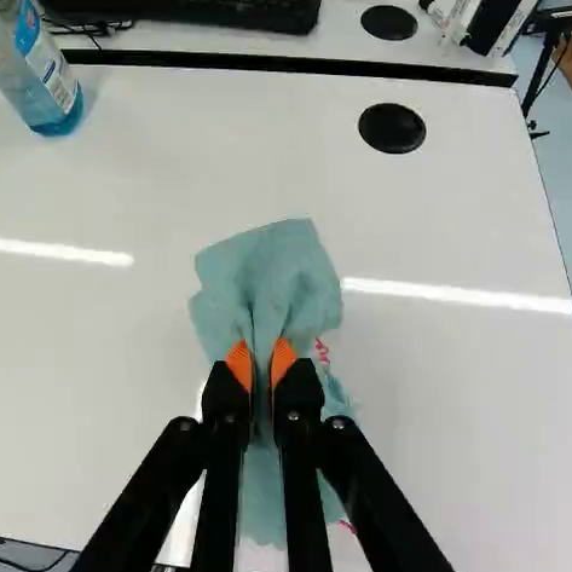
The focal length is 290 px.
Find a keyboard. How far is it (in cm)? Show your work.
Position in the image: (289, 17)
Opposite edges: (55, 17), (317, 17)
Size in pixels = 317 - 55 = 262 px
Physical size ≈ 41.7 cm
Distance from the camera = focal length × physical size / size in pixels = 290 × 41.7 / 262 = 46.2 cm
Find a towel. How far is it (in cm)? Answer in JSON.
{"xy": [270, 281], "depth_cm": 16.2}
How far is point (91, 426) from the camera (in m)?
0.269
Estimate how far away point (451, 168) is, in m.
0.368
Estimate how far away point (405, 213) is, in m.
0.349
